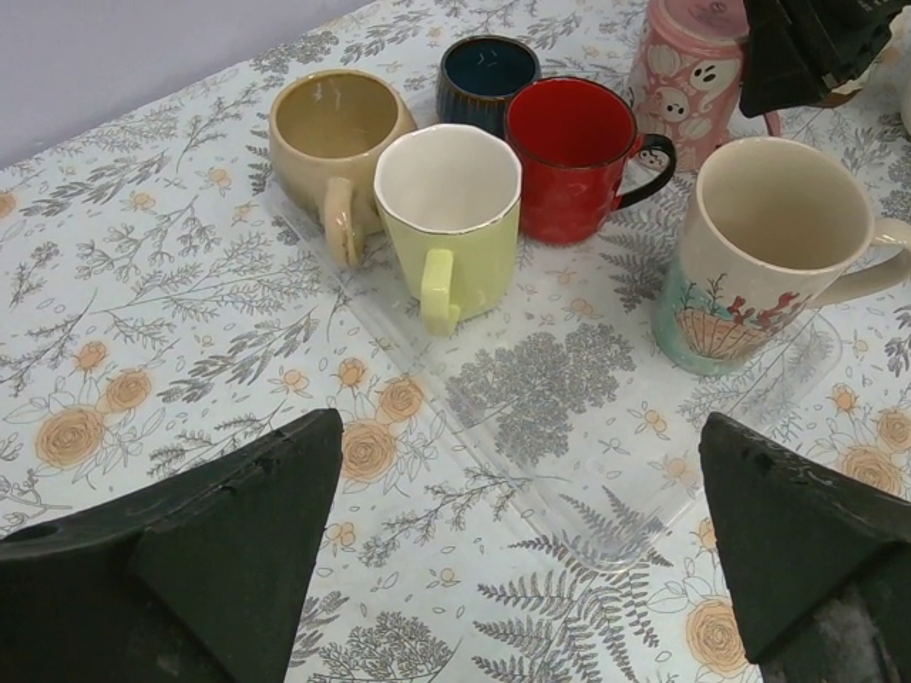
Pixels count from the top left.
- Starting at the pink mug at [683, 84] in the picture, which direction, left or right, leads horizontally to the handle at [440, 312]?
- Left
- For a person standing opposite the camera and facing it, which side of the handle is the pink mug at [683, 84] on from their point of view, left or right?
- Left
